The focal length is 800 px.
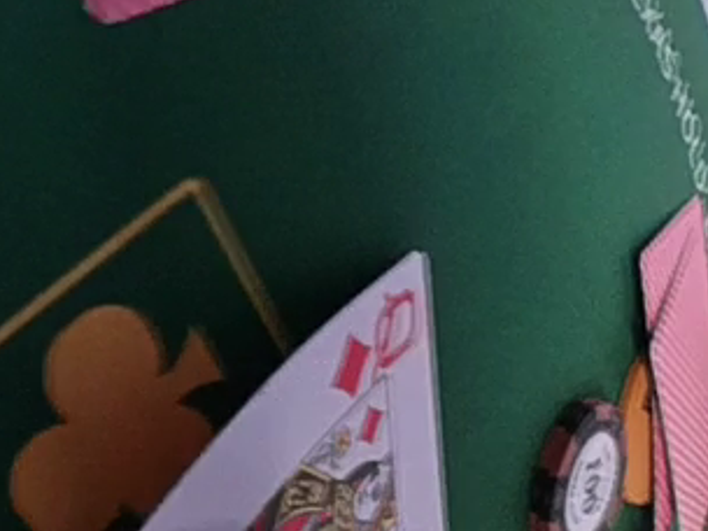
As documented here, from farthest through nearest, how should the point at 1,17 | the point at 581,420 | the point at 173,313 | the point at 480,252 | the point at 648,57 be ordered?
the point at 648,57 > the point at 581,420 > the point at 480,252 > the point at 173,313 > the point at 1,17

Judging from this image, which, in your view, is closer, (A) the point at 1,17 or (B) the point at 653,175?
(A) the point at 1,17

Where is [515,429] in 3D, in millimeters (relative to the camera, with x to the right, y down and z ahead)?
(35, 35, 166)

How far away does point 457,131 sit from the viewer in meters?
0.144

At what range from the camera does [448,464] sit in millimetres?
149

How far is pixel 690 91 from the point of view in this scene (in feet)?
0.786

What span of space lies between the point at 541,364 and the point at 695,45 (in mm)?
138

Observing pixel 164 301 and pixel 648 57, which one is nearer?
pixel 164 301

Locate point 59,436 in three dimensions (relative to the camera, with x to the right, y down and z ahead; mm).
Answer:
(-34, 21, 90)

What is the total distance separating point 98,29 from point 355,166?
48 mm

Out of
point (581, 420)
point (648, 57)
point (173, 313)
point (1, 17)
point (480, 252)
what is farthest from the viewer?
point (648, 57)

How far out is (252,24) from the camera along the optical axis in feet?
0.354

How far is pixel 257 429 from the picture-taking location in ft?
0.307

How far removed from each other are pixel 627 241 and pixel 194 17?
0.459ft

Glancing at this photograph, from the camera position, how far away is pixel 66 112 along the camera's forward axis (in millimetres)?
88

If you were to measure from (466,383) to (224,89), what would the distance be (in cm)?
7.6

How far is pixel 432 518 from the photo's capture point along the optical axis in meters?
0.139

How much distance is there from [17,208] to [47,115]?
1.1 cm

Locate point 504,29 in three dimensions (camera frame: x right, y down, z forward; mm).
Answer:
(31, -46, 155)

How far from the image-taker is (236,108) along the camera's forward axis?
0.107 meters

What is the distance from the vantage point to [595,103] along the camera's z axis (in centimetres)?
18.6

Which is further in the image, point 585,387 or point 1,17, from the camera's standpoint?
point 585,387
